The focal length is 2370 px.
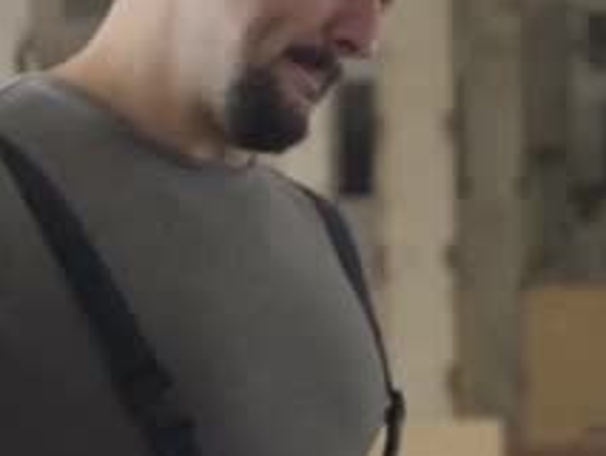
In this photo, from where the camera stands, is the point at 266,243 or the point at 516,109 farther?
the point at 516,109

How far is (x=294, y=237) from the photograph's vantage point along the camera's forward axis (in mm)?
3112

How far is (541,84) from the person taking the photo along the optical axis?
1639cm

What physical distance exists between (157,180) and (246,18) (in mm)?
248

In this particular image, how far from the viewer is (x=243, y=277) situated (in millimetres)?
2948

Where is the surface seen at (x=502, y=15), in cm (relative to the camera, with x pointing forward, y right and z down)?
(1387, 117, -124)

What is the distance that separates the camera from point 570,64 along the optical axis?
17179 millimetres

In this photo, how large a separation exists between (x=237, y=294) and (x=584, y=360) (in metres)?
9.35

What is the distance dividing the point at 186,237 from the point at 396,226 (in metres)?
8.05

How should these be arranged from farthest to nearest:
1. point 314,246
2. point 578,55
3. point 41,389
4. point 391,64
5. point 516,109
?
1. point 578,55
2. point 516,109
3. point 391,64
4. point 314,246
5. point 41,389

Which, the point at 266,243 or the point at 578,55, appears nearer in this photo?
the point at 266,243

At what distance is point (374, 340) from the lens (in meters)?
3.19

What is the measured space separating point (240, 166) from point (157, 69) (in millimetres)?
172

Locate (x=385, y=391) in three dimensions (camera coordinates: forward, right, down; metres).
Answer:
(3.20, 0.11, 0.22)

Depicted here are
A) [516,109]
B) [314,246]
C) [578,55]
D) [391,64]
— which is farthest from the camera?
[578,55]

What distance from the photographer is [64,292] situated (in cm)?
267

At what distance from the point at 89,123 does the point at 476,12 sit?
1123cm

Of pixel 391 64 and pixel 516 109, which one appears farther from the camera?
pixel 516 109

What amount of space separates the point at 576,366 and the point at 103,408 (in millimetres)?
9616

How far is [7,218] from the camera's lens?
2662 mm

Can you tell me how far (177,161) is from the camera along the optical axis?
297 cm

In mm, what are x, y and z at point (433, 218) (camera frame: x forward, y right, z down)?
(10900, 600, -45)

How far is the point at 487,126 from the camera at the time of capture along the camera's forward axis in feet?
49.0
